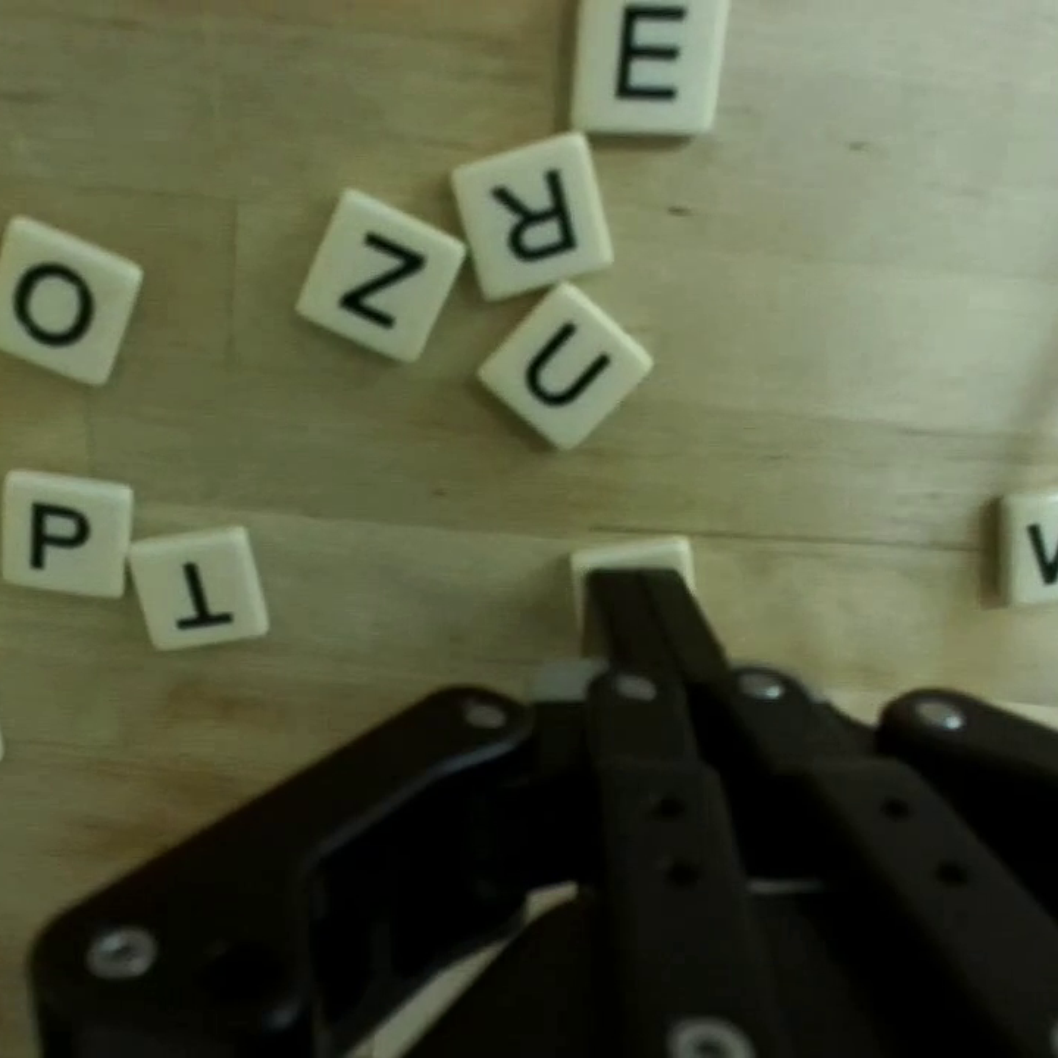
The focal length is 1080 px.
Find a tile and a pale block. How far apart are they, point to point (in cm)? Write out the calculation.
Tile: pixel (526, 193), depth: about 14.5 cm
Pale block: pixel (566, 369), depth: about 15.5 cm
Offset in the image plane: about 2.3 cm
Depth offset = 15.5 - 14.5 = 1.0 cm
Total distance = sqrt(offset in the image plane^2 + depth offset^2) = sqrt(2.3^2 + 1.0^2) = 2.5 cm
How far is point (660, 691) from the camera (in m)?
0.127
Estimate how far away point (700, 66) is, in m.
0.139
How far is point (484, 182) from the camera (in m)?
0.145
